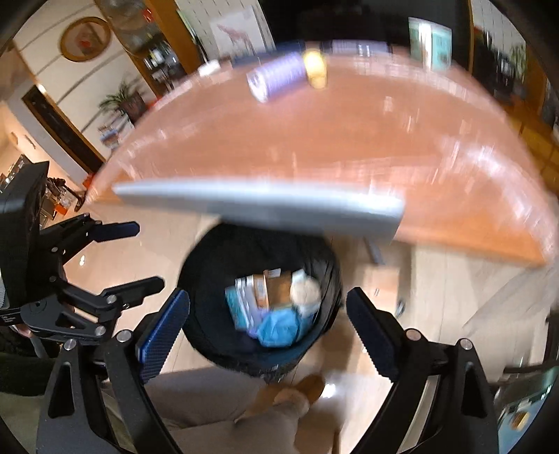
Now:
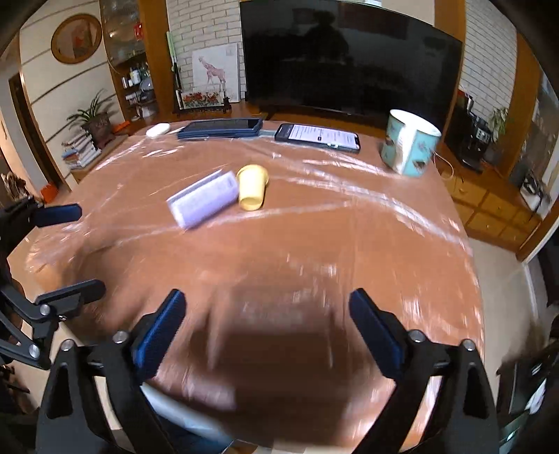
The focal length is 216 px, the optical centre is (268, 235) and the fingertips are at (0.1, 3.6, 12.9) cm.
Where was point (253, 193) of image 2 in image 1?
[318, 69]
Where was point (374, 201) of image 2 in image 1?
[414, 78]
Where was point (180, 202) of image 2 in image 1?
[262, 71]
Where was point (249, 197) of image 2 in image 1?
[316, 73]
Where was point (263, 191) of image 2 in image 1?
[325, 71]
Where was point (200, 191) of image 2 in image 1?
[276, 67]
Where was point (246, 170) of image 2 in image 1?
[308, 55]
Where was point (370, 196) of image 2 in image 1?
[410, 76]
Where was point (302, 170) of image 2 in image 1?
[351, 65]
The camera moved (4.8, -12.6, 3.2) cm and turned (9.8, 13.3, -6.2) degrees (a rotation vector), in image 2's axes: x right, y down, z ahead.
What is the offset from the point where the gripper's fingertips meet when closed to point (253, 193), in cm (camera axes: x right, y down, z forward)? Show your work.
Match in image 1: (318, 69)
Lens distortion: too large to triangulate
Depth: about 22.8 cm
Right of the camera = (x - centre x) * depth / focal length = (253 - 268) * 22.8 / 216 = -1.6 cm
Down from the camera = (y - centre y) * depth / focal length = (193 - 235) * 22.8 / 216 = -4.4 cm
Offset = (right, down, depth) - fingertips = (-1.6, -4.4, 22.8) - (0.1, 3.6, 12.9) = (-1.7, -8.0, 9.9) cm
If I closed now, would that point be between the fingertips? no
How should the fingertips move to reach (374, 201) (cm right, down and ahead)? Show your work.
Match in image 1: (414, 78)
Lens distortion: too large to triangulate
Depth: about 24.7 cm
Right of the camera: about 13.4 cm
Down from the camera: about -4.3 cm
Offset = (right, down, depth) - fingertips = (13.4, -4.3, 24.7) - (0.1, 3.6, 12.9) = (13.3, -7.9, 11.8) cm
If I closed now, would that point be between the fingertips? no
